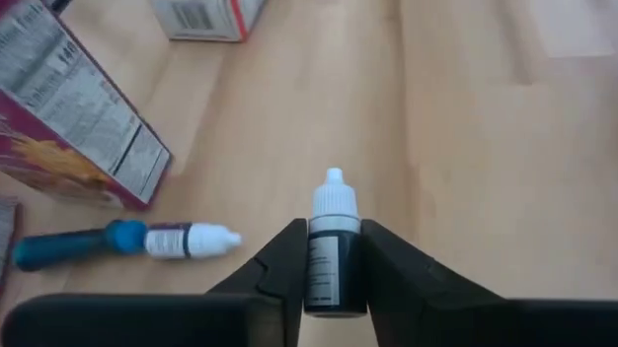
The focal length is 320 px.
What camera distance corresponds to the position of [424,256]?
0.249 ft

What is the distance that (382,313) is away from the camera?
80 millimetres

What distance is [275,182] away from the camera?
18.9 centimetres

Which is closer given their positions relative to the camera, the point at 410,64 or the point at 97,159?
the point at 97,159

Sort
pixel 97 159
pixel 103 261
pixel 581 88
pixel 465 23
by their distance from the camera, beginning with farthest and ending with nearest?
1. pixel 465 23
2. pixel 581 88
3. pixel 103 261
4. pixel 97 159

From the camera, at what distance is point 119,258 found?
6.88 inches

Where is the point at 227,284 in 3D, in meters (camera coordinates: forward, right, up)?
(0.062, -0.016, -0.022)

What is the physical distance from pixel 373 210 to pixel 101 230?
0.145 m

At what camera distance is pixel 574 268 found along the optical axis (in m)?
0.145

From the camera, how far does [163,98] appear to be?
240 millimetres

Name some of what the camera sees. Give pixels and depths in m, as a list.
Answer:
- white dropper cap (335,198): 0.100 m
- blue-capped bottle (114,239): 0.163 m

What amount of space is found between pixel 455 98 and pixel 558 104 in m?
0.059

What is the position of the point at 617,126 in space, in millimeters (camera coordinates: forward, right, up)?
(181, 176, 27)

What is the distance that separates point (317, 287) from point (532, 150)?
6.34 inches

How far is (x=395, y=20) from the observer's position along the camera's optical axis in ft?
0.836

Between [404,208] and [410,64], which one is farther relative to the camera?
[410,64]

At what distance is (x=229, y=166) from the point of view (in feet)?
0.652

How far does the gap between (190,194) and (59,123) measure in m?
0.076
